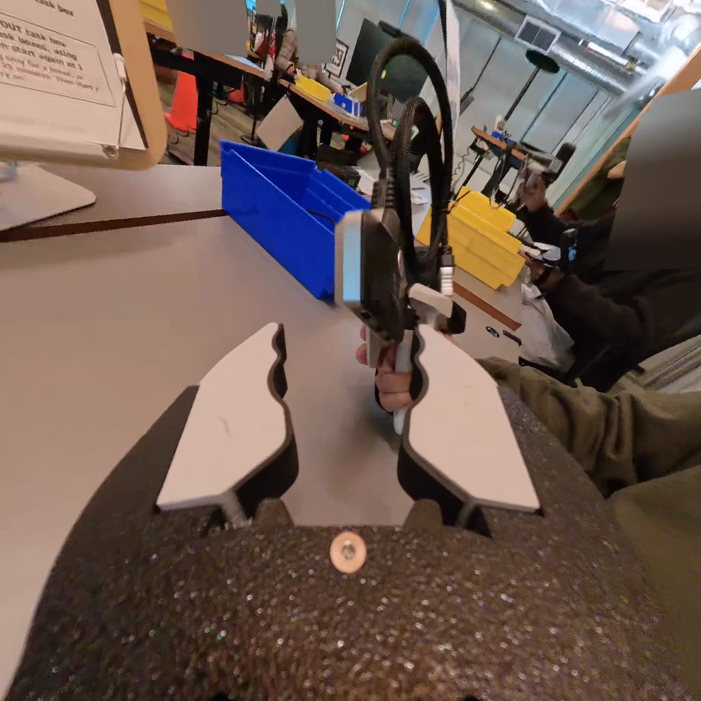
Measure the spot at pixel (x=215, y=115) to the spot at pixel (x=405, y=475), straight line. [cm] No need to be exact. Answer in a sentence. distance from the spot at pixel (x=215, y=115) to the spot at pixel (x=405, y=475) is roughly 485 centimeters
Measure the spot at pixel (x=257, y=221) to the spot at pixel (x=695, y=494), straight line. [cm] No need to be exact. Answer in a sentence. distance from the spot at pixel (x=257, y=221) to the spot at pixel (x=695, y=494) is roughly 59 centimeters
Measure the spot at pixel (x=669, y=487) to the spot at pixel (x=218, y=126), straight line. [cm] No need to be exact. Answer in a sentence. distance from the spot at pixel (x=669, y=487) to the spot at pixel (x=218, y=126) is roughly 440 centimeters
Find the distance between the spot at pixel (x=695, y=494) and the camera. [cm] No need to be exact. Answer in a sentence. The estimated depth of the spot at pixel (x=695, y=494) from the camera is 25 centimeters.
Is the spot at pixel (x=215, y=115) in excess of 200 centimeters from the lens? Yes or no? yes
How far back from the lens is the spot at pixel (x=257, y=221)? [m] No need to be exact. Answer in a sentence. The distance from the camera to the spot at pixel (x=257, y=221) is 0.46 meters.
